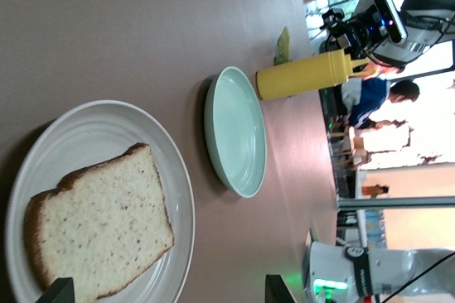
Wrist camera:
Question: Where does the speckled toast slice seen at [99, 223] lie vertically with respect to the gripper's line of approach, according to the wrist camera in cm? Tell me briefly.
Answer: Just 0.7 centimetres up.

Question: Where does the beige plate seen at [90, 132] lie vertically with respect to the gripper's line of approach, according to the wrist camera in cm? Tell me briefly.
Answer: Just 7.6 centimetres up.

Question: The beige plate seen at [90, 132] sideways from the fingers: how far in cm? Tell me briefly.
Answer: 7.3 centimetres left to line up with the beige plate seen at [90, 132].

Question: What lateral offset separates the speckled toast slice seen at [99, 223] from the gripper's fingertips in cm? Tell me briefly.
Answer: 6.1 centimetres left, approximately.

